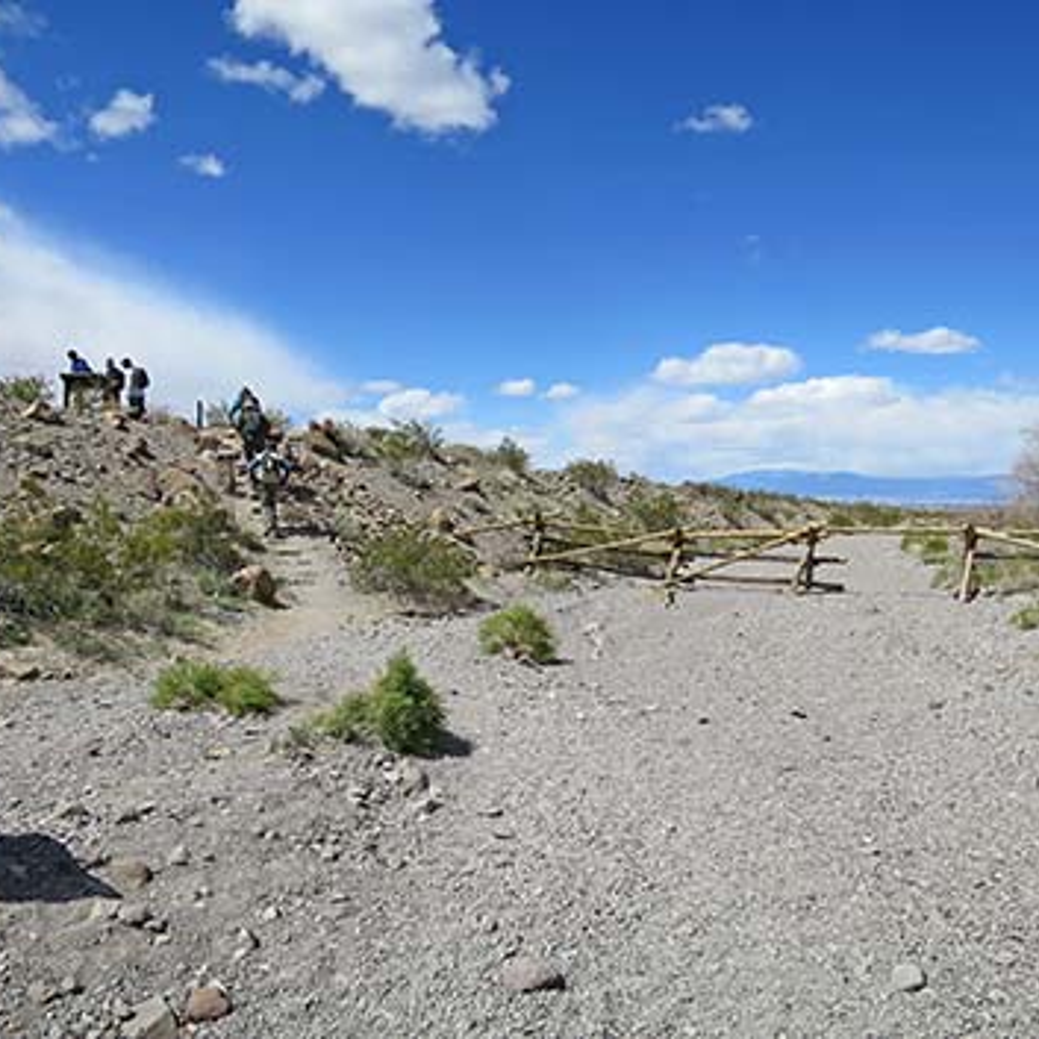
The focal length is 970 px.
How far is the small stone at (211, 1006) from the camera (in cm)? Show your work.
Endpoints: (184, 1004), (233, 1004)
Physical size ≈ 23.6 cm
Apparent size = 233 − 184 = 49 px
Distance = focal length × physical size ÷ apparent size = 970 × 23.6 ÷ 49 = 467.2 cm
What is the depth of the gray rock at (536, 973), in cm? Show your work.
Endpoints: (501, 980), (563, 973)
Physical size ≈ 32.8 cm
Apparent size = √((563 − 501)² + (980 − 973)²) = 62 px
Distance = focal length × physical size ÷ apparent size = 970 × 32.8 ÷ 62 = 513.2 cm
